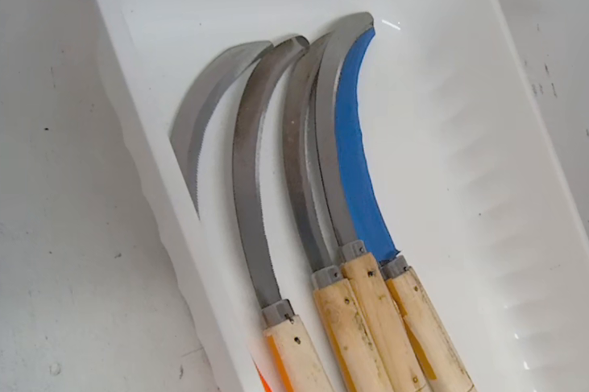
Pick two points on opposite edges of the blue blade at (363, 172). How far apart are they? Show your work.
Actual size ≈ 12.9 cm
Edges: (350, 49), (373, 254)
Size in pixels = √((373 − 350)² + (254 − 49)²) = 206 px
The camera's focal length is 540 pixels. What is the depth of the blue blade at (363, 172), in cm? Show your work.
Distance from the camera = focal length × actual size / size in pixels = 540 × 12.9 / 206 = 33.8 cm
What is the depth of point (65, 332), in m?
0.236
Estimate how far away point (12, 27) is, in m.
0.250
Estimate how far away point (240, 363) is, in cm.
20.6
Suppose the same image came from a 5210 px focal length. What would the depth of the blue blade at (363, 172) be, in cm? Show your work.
Distance from the camera = focal length × actual size / size in pixels = 5210 × 12.9 / 206 = 326.3 cm
